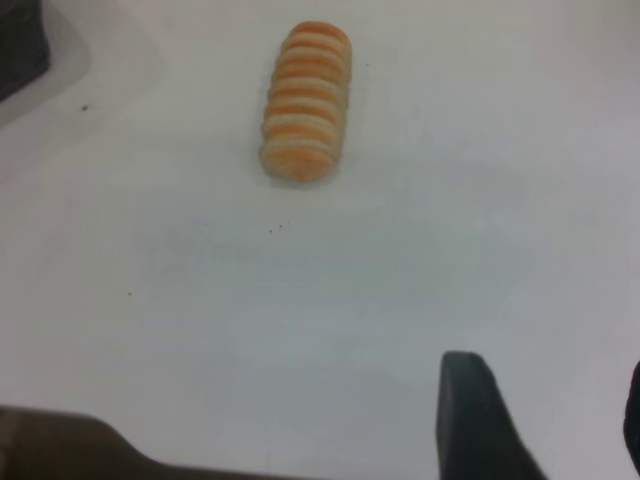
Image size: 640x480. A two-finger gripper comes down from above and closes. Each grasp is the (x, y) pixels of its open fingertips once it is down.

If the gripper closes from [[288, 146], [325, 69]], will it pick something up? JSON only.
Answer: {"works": false, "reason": "too_narrow"}

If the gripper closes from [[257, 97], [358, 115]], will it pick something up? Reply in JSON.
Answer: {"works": true}

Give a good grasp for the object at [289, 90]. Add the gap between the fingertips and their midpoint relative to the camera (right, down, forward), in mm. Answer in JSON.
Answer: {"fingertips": [[255, 100], [359, 114]], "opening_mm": 86, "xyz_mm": [-6, -114, 503]}

